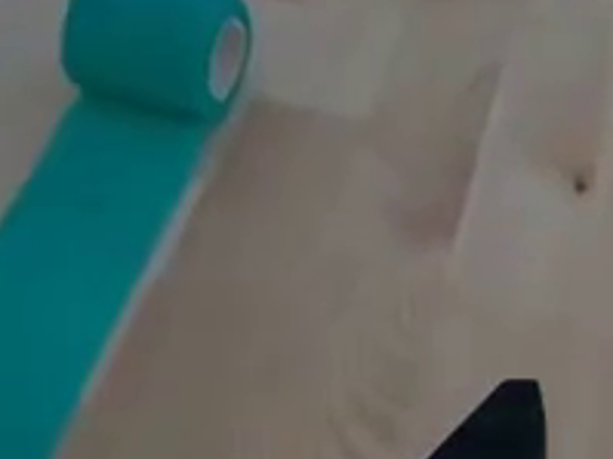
Prompt: Tell me the distance from the viewpoint to the surface at (417, 383).
A. 5.7 in B. 11.4 in
Response: B

Prompt: Find the real distance, not the image one, between the surface at (417, 383) and the surface at (204, 121).
A. 9.3 in B. 5.3 in
Response: B

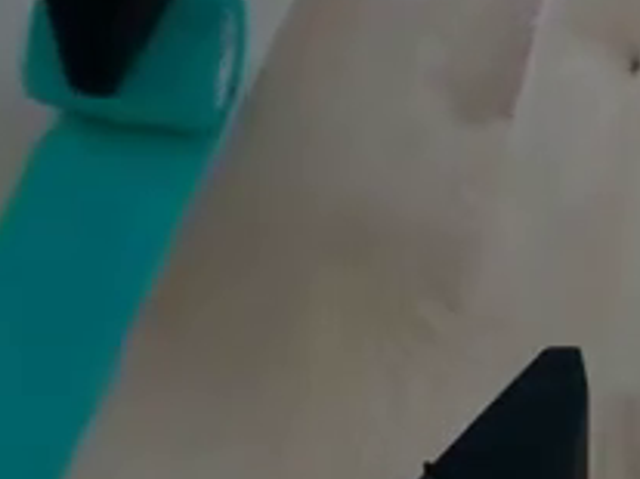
Prompt: Tell me the distance from the viewpoint to the surface at (35, 248).
A. 18.6 in B. 12.0 in C. 28.7 in
Response: B

Prompt: Find the real distance, not the image one, between the surface at (344, 443) and the surface at (41, 202).
A. 4.7 in B. 7.3 in
Response: A

